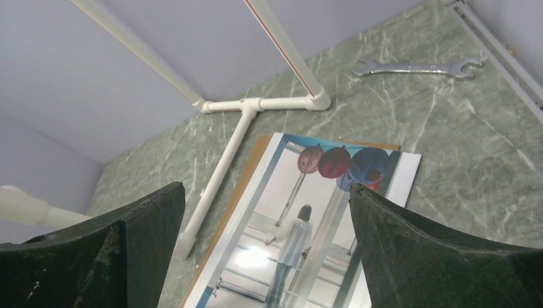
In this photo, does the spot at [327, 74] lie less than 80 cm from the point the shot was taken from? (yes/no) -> yes
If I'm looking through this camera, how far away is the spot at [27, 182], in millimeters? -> 800
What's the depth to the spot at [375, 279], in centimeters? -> 10.9
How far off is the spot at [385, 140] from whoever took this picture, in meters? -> 0.468
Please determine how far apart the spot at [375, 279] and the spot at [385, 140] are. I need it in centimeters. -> 39.4
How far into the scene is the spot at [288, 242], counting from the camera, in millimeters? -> 460
